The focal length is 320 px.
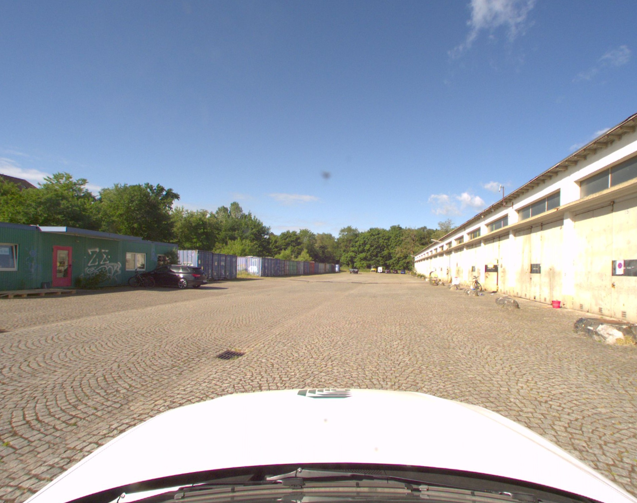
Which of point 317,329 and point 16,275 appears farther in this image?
point 16,275

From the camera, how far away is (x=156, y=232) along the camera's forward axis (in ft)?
163

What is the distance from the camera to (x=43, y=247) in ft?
50.6

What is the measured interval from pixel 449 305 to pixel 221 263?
23933 mm

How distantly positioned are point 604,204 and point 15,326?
1740 cm

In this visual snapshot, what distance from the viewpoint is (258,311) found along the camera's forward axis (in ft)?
36.8

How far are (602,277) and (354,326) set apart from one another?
28.2 ft

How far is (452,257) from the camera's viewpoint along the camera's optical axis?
121 feet

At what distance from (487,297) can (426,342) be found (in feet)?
41.8

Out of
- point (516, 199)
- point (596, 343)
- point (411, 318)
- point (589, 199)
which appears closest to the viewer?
point (596, 343)

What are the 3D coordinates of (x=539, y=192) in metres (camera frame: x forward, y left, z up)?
(15.06, -10.22, 2.65)

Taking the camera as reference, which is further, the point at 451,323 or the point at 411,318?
the point at 411,318

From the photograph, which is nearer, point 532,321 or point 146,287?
point 532,321

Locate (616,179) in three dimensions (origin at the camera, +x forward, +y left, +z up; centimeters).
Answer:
(1014, -927, 219)

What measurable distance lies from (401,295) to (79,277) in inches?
687

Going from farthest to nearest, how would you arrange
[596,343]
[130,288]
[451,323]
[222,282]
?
1. [222,282]
2. [130,288]
3. [451,323]
4. [596,343]

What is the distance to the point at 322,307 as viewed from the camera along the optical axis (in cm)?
1323

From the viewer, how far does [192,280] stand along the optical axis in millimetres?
19601

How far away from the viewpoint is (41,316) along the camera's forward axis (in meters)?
9.53

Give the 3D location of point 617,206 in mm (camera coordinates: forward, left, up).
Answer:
(10008, -9203, 1361)

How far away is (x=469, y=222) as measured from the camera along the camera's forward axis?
2785 cm

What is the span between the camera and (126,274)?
67.4 feet

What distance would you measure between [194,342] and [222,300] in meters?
8.29
